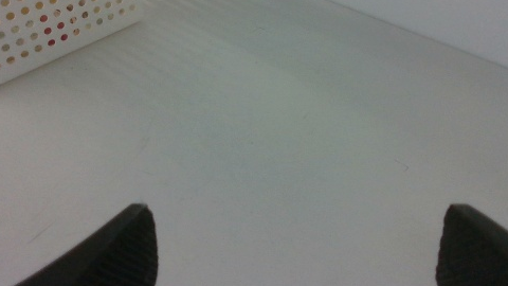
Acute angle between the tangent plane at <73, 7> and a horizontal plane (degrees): 84°
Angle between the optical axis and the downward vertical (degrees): 45°
